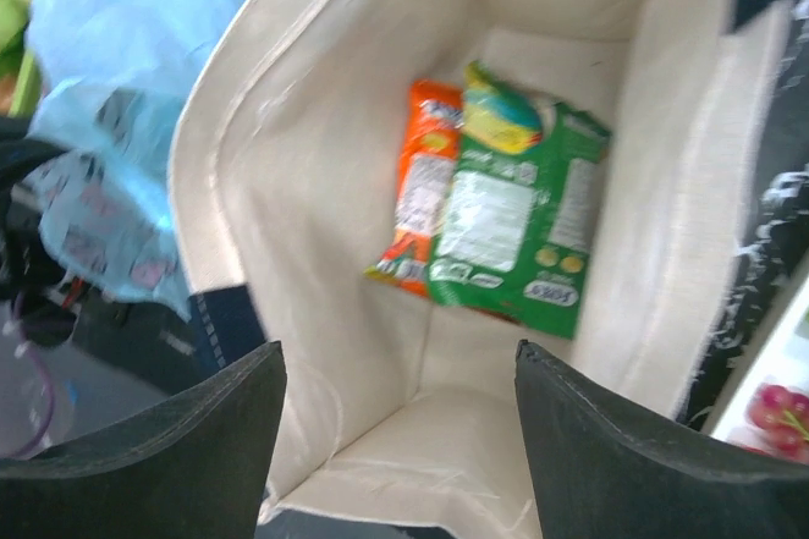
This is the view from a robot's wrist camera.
### Facing the lens head-on, would the white tray located at (794, 359) be off to your right or left?
Left

### Swinging the camera to the left, is the white tray located at (794, 359) lost from view earlier or later than the middle of the current shot?
Earlier

